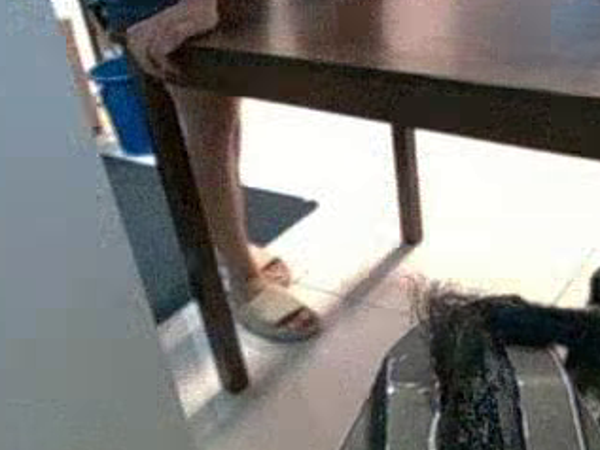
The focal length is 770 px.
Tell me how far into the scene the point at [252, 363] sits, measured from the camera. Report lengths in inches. 58.1 inches
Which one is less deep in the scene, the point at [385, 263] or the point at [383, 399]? the point at [383, 399]
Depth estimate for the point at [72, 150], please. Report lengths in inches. 35.2 inches
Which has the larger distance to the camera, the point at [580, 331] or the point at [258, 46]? the point at [258, 46]
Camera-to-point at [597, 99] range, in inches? 24.6 inches
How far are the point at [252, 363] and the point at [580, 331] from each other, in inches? 55.6 inches
